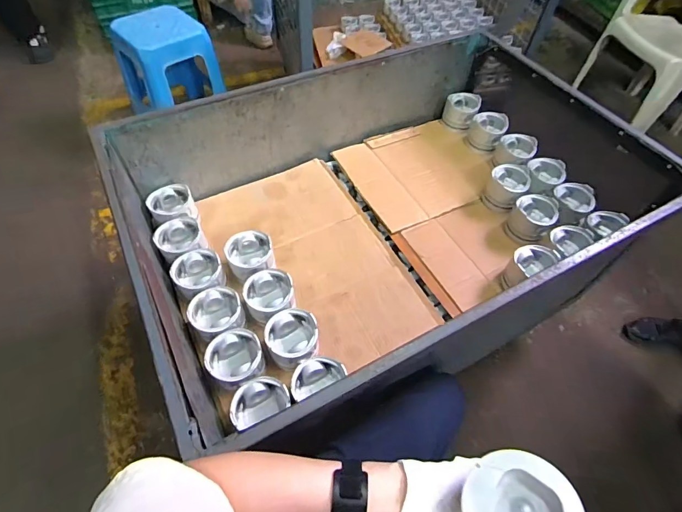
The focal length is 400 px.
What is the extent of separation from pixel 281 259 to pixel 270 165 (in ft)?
1.039

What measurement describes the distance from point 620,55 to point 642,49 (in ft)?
1.868

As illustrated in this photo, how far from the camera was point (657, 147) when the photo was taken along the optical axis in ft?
2.894

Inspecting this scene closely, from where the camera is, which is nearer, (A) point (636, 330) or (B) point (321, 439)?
(B) point (321, 439)

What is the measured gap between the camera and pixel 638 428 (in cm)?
111.0

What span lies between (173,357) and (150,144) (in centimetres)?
57.3

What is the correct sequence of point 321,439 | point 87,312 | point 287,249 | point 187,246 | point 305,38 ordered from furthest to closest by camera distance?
point 305,38 → point 87,312 → point 287,249 → point 187,246 → point 321,439

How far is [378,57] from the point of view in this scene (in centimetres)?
107.7

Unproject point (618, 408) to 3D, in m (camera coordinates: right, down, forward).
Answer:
(0.805, 0.440, 1.147)

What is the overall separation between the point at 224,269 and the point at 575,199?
3.049ft

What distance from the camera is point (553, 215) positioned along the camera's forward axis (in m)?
1.010

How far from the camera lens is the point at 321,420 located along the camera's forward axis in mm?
705

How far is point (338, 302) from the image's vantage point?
0.929 m

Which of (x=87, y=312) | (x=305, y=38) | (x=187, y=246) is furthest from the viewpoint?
(x=305, y=38)

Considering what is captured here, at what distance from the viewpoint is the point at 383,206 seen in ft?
3.560

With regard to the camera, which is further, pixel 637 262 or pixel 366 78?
pixel 637 262

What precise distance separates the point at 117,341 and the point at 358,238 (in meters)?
0.849

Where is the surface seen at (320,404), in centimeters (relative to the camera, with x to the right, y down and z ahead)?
(-2.9, 20.5, 55.0)

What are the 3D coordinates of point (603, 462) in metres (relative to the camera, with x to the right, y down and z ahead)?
(0.748, 0.588, 1.128)

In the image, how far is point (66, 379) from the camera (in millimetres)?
1266

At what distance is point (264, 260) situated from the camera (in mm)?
892

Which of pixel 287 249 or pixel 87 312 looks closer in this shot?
pixel 287 249

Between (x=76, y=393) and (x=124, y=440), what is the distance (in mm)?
313
